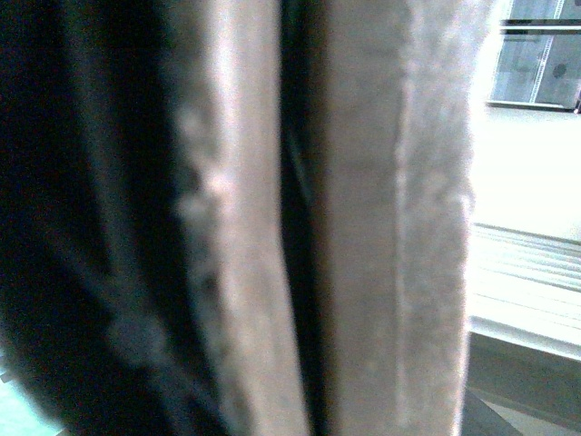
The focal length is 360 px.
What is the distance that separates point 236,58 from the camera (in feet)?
0.194

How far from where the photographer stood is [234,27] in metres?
0.058

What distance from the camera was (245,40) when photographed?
0.059m
